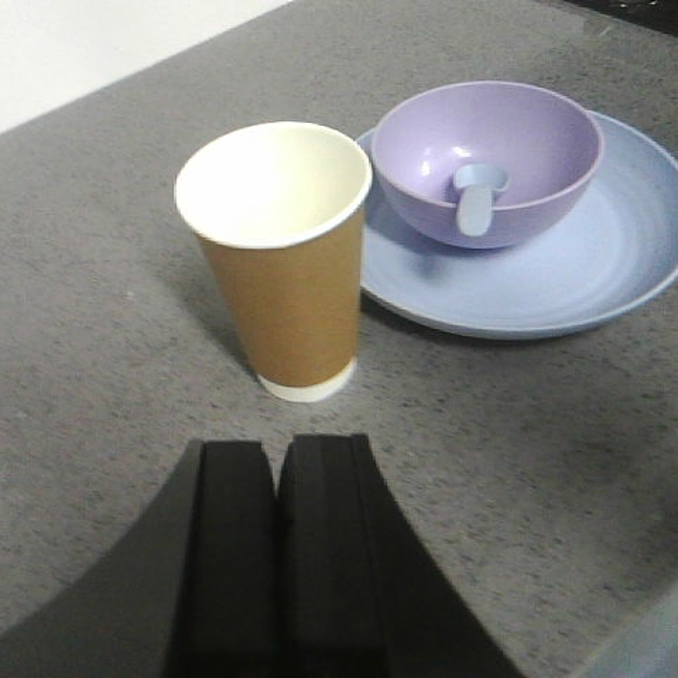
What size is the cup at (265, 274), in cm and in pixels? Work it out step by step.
Real size ≈ 13.5 cm
Endpoints: (257, 374), (278, 122)
Size in pixels = √((278 - 257)² + (374 - 122)²) = 253 px
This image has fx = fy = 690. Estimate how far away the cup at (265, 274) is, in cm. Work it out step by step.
Distance = focal length × real size / size in pixels = 690 × 13.5 / 253 = 36.8 cm
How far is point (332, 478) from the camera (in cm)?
10.2
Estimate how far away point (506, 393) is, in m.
0.372
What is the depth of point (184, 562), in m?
0.081
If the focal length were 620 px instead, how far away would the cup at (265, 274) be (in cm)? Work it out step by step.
Distance = focal length × real size / size in pixels = 620 × 13.5 / 253 = 33.1 cm
